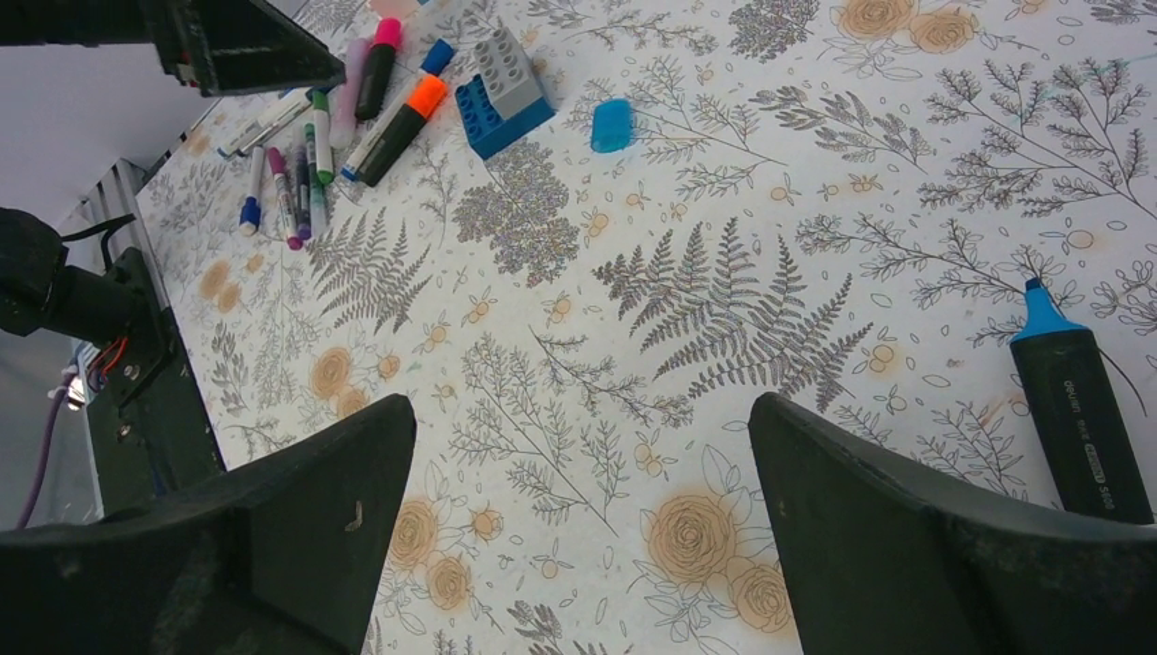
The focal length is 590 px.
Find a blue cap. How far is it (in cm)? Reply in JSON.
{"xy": [1047, 321], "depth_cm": 23.6}
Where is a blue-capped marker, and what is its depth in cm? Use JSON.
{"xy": [1066, 385], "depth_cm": 22.5}
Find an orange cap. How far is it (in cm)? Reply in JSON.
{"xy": [427, 94], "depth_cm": 48.4}
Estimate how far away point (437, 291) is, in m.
0.41
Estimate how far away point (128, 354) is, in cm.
55.3
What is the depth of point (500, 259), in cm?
39.9
